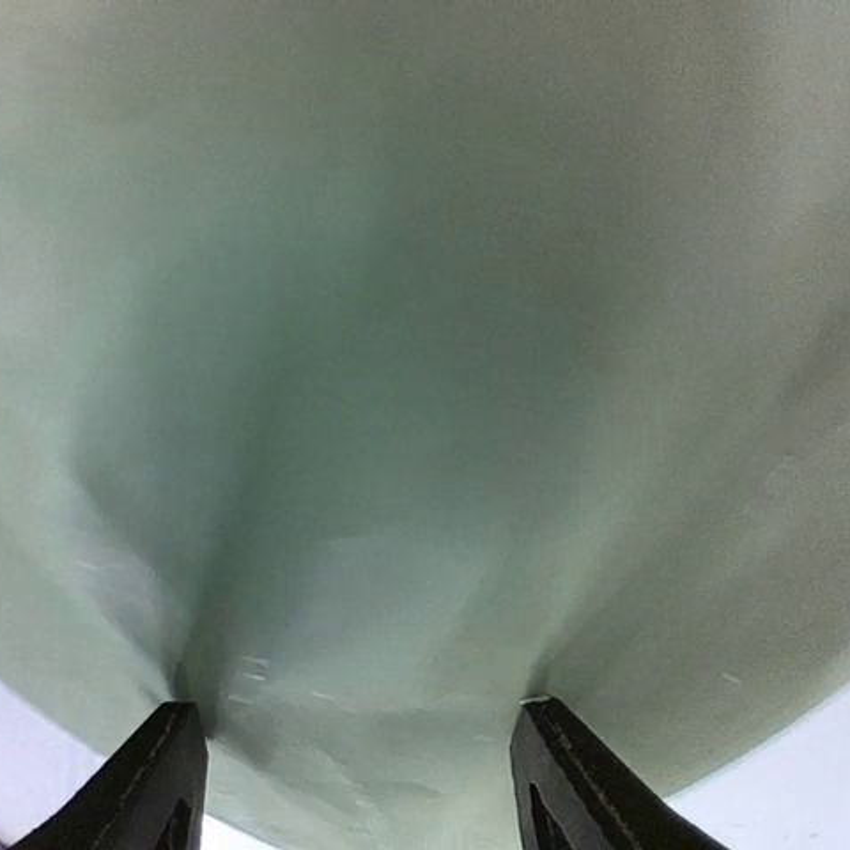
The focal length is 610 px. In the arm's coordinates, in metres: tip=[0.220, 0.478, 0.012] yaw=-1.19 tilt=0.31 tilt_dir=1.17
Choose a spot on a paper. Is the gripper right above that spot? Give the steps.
Paper: pixel (370, 355)
Where the gripper would land: (383, 691)
Offset right in the picture ≈ -0.001 m
Offset up in the picture ≈ 0.061 m
Picture right, in the arm's axes = (cos(yaw), sin(yaw)) = (cos(-1.19), sin(-1.19)) = (0.372, -0.928)
Picture up, in the arm's axes = (-sin(yaw), cos(yaw)) = (0.928, 0.372)
Move = offset right × picture right + offset up × picture up = -0.001 × (0.372, -0.928) + 0.061 × (0.928, 0.372) = (0.056, 0.024) m
Target = tip + move = (0.220, 0.478) + (0.056, 0.024) = (0.276, 0.502) m
Length of the move = √(0.056² + 0.024²) = 0.061 m
Lined up (within 0.02 m)? 0.061 ≥ 0.02, so no
